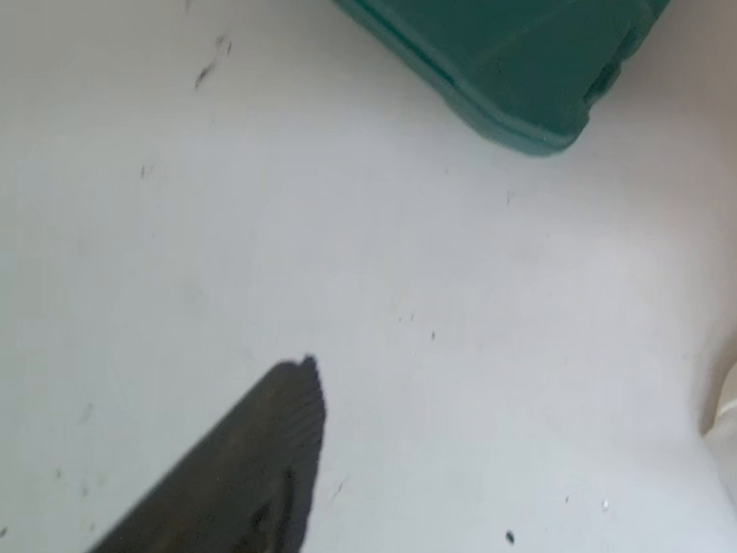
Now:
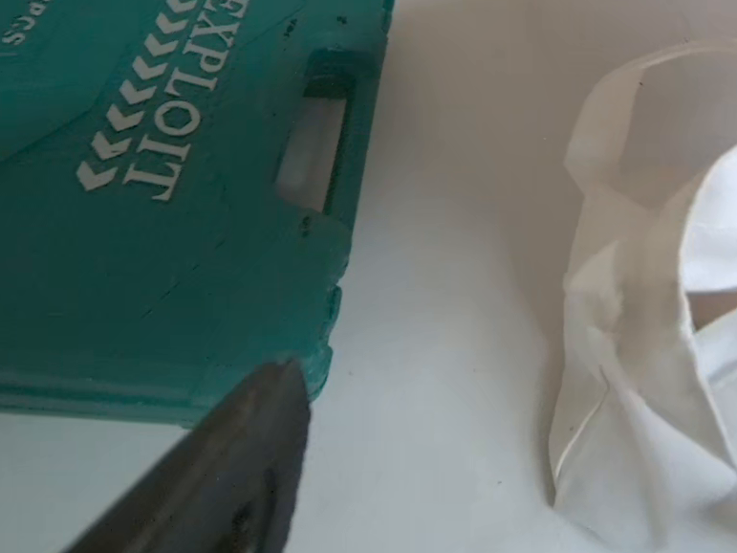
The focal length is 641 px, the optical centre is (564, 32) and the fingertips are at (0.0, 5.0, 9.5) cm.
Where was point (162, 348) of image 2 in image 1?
[451, 19]
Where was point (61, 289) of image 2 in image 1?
out of view
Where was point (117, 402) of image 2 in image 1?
[403, 43]
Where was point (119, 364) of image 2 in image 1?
[414, 9]
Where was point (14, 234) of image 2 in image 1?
out of view
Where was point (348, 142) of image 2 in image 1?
out of view
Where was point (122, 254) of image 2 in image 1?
out of view
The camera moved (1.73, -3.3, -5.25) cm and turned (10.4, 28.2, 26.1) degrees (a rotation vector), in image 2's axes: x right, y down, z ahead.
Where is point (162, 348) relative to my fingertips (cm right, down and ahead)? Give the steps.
In image 1: (451, 19)
Lens distortion: small
Without the rotation = (451, 19) rotated by (-10.4, -28.2, -26.1) degrees = (104, 297)
Disparity in x = 104 - 162 = -58 px
Pixels from centre = 104 - 564 = -460 px
Depth = (focal length * move right - pixels from centre * move ahead) / disparity = (641 * 1.73 - (-460) * (-5.25)) / (-58) = (1108.93 - 2415) / (-58) = -1306.07 / (-58) = 22.5 cm
Right of the camera ~ -14.1 cm
Down from the camera ~ 10.5 cm
From the fingertips = (right, down, depth) - fingertips = (-14.1, 10.5, 22.5) - (0.0, 5.0, 9.5) = (-14.1, 5.5, 13.0) cm
Is that point where the fingertips would close? no
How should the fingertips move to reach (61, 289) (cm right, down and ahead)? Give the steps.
In image 1: out of view, so can't triangulate
Depth by eye ~ 22.6 cm
Right of the camera ~ -17.8 cm
Down from the camera ~ 8.5 cm
From the fingertips = (right, down, depth) - fingertips = (-17.8, 8.5, 22.6) - (0.0, 5.0, 9.5) = (-17.8, 3.5, 13.1) cm
Is that point where the fingertips would close? no
